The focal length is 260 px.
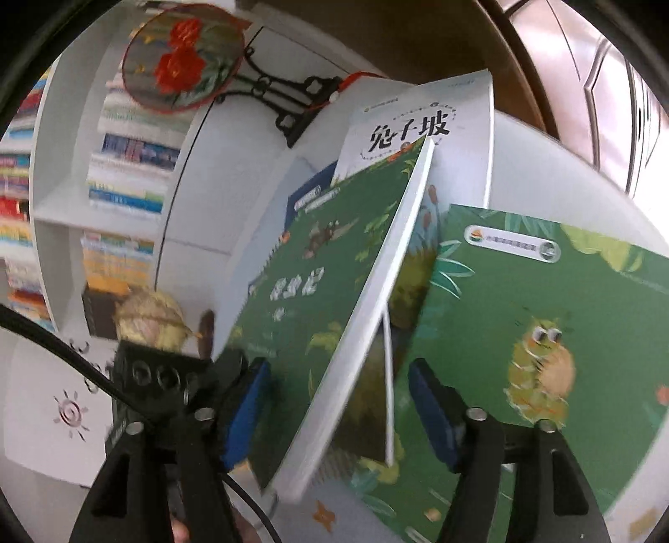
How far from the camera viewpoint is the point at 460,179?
0.482ft

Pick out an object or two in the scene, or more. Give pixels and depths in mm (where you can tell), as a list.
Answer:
- caterpillar book (544, 313): 97 mm
- white book (418, 125): 178 mm
- white table (544, 167)

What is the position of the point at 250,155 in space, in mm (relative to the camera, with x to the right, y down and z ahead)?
(-168, -269, 420)

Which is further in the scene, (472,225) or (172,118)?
(172,118)

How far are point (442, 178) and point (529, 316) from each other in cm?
10.9

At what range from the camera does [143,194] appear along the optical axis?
1.358ft

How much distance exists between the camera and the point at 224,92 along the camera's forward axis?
0.287m

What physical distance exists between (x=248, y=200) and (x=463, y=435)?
0.543 m

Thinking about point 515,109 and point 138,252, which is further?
point 138,252

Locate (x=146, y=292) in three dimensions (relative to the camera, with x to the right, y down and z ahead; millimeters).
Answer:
(-459, -10, 493)

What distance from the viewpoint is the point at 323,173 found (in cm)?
28.4

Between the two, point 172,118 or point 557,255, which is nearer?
point 557,255

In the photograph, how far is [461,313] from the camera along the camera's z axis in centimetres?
13.3

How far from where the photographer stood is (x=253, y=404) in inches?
3.40

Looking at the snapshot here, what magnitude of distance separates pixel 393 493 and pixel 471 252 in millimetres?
169

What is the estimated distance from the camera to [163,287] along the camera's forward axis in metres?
0.565

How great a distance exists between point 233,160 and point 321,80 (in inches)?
8.71

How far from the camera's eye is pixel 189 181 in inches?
16.10
